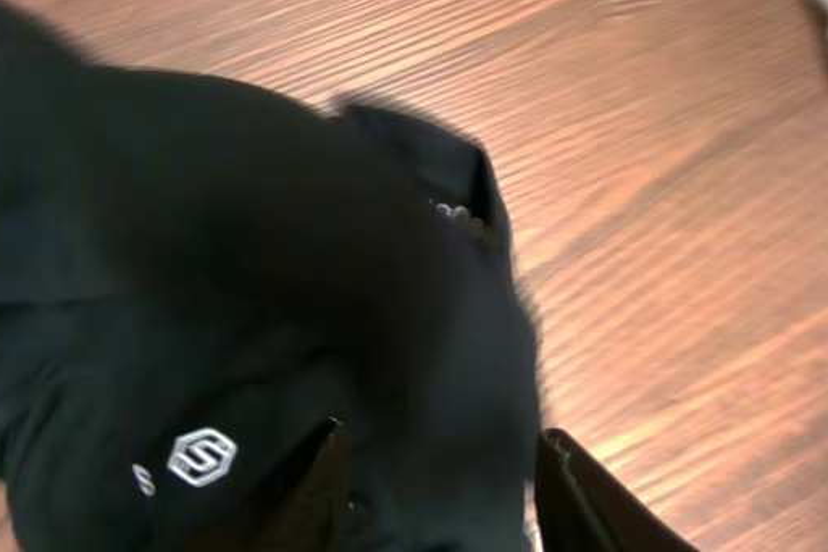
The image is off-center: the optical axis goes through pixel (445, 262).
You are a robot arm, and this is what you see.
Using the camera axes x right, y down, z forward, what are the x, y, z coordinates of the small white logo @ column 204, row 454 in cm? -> (-9.8, 7.8, 21.3)
